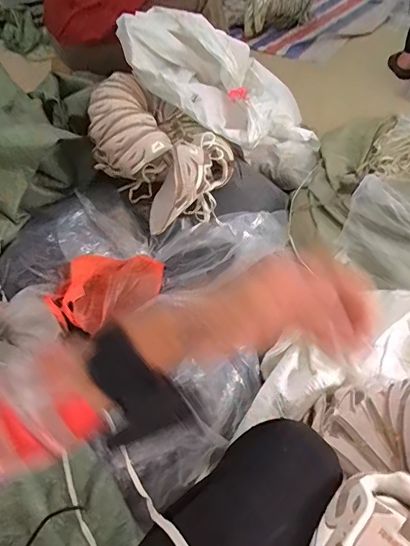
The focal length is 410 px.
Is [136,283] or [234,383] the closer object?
[234,383]

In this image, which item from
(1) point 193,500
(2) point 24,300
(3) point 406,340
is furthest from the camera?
(2) point 24,300

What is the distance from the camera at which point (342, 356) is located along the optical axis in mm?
777

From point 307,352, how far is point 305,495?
18.06 inches

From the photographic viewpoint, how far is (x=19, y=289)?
3.058 ft

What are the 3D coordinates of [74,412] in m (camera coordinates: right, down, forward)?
(-0.090, 0.096, 0.285)

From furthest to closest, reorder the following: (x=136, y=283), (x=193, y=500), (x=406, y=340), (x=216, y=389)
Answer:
1. (x=136, y=283)
2. (x=406, y=340)
3. (x=216, y=389)
4. (x=193, y=500)

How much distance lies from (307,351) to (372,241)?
345 mm

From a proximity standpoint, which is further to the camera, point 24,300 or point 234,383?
point 24,300

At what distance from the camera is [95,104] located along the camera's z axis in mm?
1051

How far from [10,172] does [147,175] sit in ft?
1.14

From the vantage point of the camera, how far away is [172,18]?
3.939 ft

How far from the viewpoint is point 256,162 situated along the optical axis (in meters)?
1.30

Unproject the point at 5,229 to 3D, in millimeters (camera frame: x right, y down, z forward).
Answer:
(-522, -115, 1089)

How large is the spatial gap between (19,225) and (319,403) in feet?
2.82

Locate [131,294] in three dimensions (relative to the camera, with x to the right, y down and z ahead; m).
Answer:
(-0.183, 0.053, 1.036)

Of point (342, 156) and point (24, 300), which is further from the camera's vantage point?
point (342, 156)

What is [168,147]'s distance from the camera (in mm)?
1026

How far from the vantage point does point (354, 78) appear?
2.12 meters

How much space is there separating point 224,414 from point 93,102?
33.16 inches

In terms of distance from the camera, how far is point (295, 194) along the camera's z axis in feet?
3.97

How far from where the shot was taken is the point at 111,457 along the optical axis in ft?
2.16

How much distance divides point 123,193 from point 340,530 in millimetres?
985
